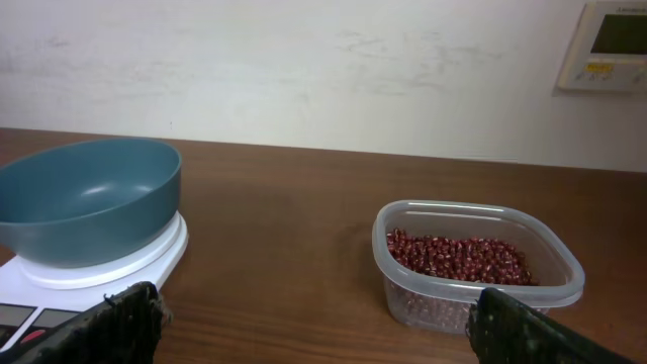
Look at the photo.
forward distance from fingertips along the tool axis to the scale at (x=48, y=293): 5.6 inches
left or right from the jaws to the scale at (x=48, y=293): left
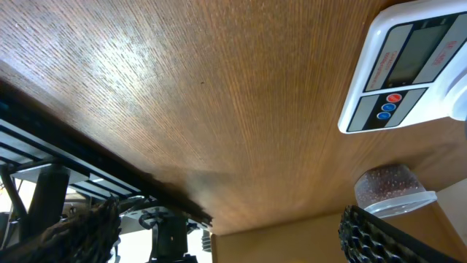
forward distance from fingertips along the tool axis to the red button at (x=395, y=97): 5.4 inches
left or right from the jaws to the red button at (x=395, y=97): right
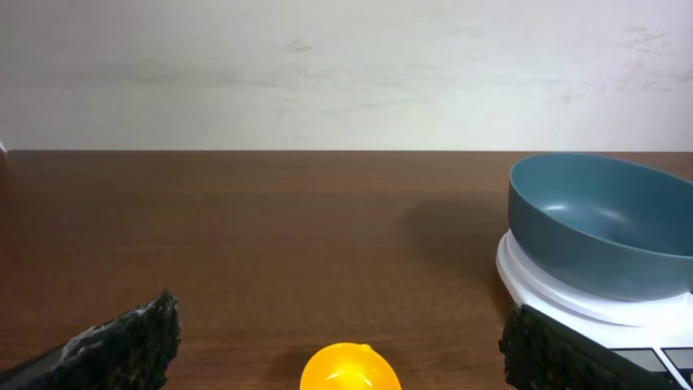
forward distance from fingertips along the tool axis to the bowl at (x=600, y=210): 9.9 inches
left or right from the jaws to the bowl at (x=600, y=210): right
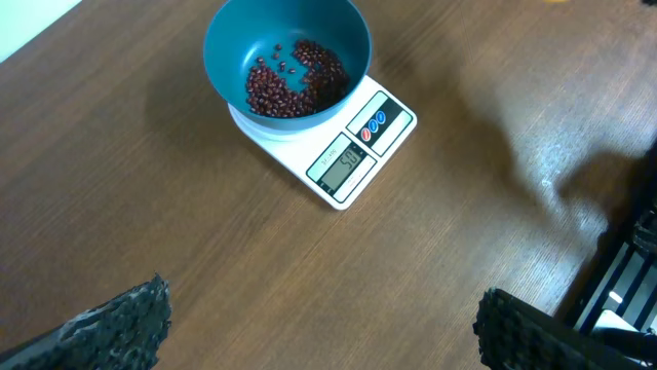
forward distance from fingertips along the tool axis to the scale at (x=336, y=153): 11.7 inches
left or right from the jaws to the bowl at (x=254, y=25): left
